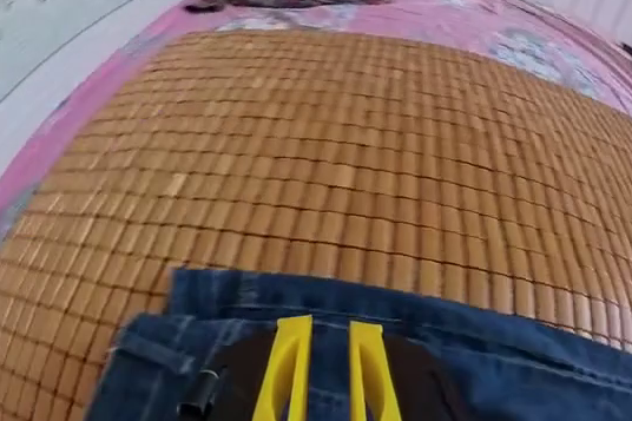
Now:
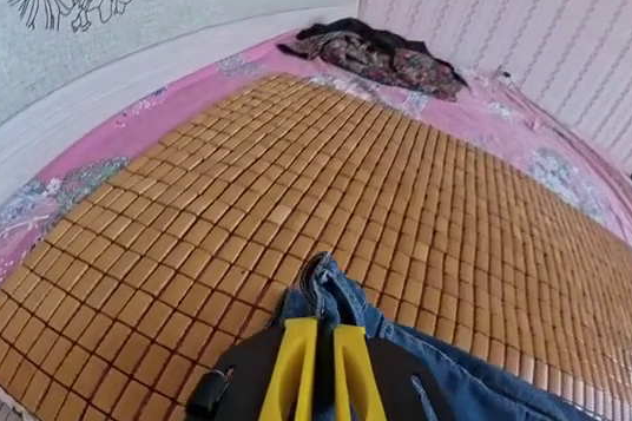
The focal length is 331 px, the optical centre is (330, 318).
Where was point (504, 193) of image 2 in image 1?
[456, 83]
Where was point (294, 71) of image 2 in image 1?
[201, 27]
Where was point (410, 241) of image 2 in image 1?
[329, 167]
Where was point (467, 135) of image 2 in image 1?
[406, 32]
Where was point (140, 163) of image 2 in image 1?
[49, 180]
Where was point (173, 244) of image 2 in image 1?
[76, 255]
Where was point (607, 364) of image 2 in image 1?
[622, 267]
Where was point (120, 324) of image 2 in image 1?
[41, 351]
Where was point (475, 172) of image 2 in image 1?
[417, 68]
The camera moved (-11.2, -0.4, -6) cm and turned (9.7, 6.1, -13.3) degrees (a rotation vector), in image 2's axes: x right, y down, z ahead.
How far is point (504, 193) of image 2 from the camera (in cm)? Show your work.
Match in image 1: (456, 83)
Lens distortion: too large to triangulate
Estimated depth ~ 56.4 cm
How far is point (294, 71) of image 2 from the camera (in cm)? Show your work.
Match in image 1: (201, 27)
Lens distortion: too large to triangulate
Estimated depth ~ 67.5 cm
